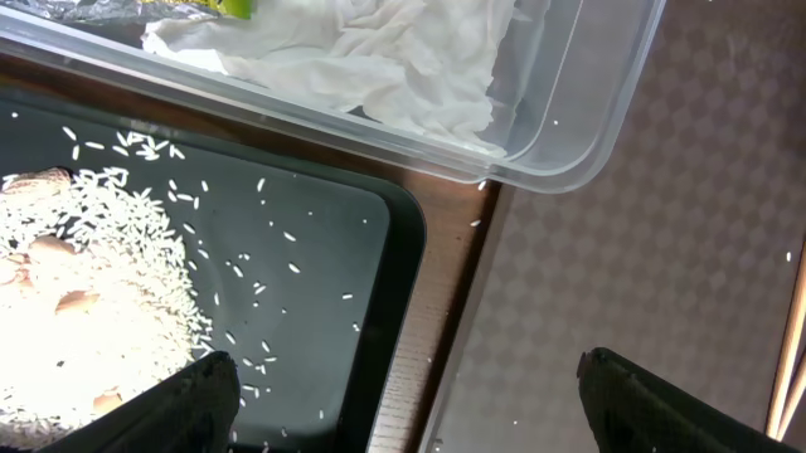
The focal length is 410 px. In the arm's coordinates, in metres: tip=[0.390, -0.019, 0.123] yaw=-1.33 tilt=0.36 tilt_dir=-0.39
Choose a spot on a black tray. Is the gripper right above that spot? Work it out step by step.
Black tray: at (326, 290)
Going straight down, the gripper lands at: (352, 250)
Gap right in the picture ≈ -0.014 m
Gap up in the picture ≈ -0.022 m
Picture right, in the arm's axes = (cos(yaw), sin(yaw)) = (cos(-1.33), sin(-1.33)) = (0.238, -0.971)
Picture up, in the arm's axes = (-sin(yaw), cos(yaw)) = (0.971, 0.238)
Move = gap right · picture right + gap up · picture up = -0.014 · (0.238, -0.971) + (-0.022) · (0.971, 0.238) = (-0.025, 0.008) m
Target = tip + move = (0.390, -0.019) + (-0.025, 0.008) = (0.365, -0.011) m
Distance to move = √((-0.025)² + 0.008²) = 0.026 m
Lined up (within 0.02 m)? 0.026 ≥ 0.02, so no
